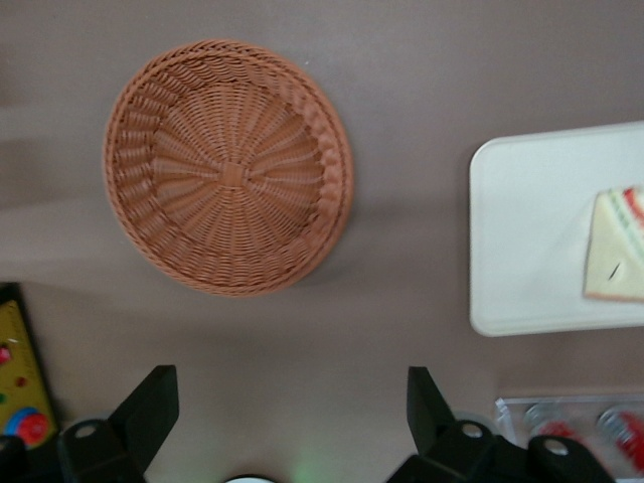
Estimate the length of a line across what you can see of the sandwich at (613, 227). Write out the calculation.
True size: about 14.7 cm
Edge pixels: (613, 189), (613, 299)
Size in pixels = 299 - 189 = 110 px
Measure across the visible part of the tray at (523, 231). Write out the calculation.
True size: about 27.0 cm
Edge pixels: (556, 132), (556, 330)
Size in pixels = 330 - 132 = 198 px
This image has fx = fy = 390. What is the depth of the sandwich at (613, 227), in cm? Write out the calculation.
Depth = focal length * true size / size in pixels = 390 * 14.7 / 110 = 52.1 cm
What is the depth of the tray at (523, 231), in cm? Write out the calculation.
Depth = focal length * true size / size in pixels = 390 * 27.0 / 198 = 53.2 cm
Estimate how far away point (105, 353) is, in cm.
59.5
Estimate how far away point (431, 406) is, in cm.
11.7
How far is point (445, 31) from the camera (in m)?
0.443
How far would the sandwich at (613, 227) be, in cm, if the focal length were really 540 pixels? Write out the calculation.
Depth = focal length * true size / size in pixels = 540 * 14.7 / 110 = 72.2 cm
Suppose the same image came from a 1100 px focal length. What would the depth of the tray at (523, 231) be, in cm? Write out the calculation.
Depth = focal length * true size / size in pixels = 1100 * 27.0 / 198 = 150.0 cm
